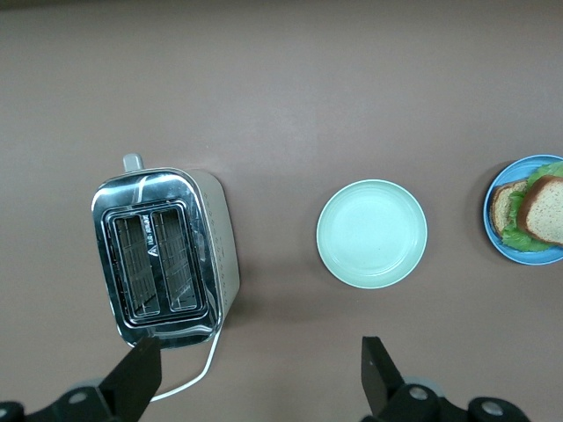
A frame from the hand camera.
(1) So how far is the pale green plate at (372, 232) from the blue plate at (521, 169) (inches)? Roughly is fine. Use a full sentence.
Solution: As the crow flies, the pale green plate at (372, 232) to the blue plate at (521, 169) is 11 inches.
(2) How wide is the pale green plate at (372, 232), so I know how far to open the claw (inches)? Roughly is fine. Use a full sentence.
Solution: The physical width of the pale green plate at (372, 232) comes out to 8 inches.
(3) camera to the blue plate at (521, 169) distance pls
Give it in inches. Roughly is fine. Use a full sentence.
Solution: From where the picture was taken, the blue plate at (521, 169) is about 24 inches away.
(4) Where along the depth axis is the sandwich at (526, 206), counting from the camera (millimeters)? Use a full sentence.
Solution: The distance from the camera to the sandwich at (526, 206) is 567 millimeters.
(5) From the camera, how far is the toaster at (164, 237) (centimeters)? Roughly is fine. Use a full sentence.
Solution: The toaster at (164, 237) sits 47 centimeters from the camera.
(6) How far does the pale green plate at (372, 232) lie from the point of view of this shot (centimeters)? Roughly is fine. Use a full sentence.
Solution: The camera is separated from the pale green plate at (372, 232) by 62 centimeters.
